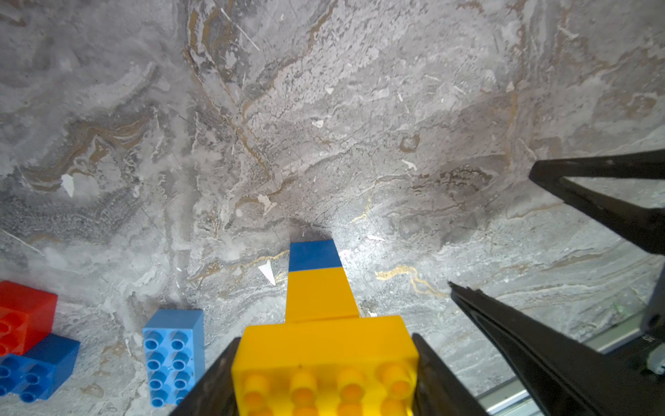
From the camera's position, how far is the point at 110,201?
145 mm

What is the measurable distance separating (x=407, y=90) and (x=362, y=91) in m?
0.030

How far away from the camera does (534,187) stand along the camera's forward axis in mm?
177

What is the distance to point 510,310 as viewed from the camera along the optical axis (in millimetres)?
112

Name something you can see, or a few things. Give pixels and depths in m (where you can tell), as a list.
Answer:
- desk (323, 107): 0.144 m
- upright stem (320, 288)

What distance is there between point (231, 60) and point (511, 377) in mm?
350

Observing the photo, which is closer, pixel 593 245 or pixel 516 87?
pixel 516 87

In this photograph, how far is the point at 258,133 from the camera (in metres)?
0.143

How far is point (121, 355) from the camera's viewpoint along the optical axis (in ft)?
0.578

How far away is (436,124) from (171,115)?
0.164 m

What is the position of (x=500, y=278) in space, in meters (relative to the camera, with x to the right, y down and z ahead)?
(0.148, 0.052, 0.198)

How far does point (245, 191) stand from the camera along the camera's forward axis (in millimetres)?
152

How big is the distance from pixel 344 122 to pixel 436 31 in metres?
0.073

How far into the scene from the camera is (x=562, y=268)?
203mm

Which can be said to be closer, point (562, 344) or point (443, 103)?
point (562, 344)

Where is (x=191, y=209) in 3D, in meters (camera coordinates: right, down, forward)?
(-0.088, -0.002, 0.152)

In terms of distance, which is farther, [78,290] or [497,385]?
[497,385]

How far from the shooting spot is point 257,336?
3.20 inches
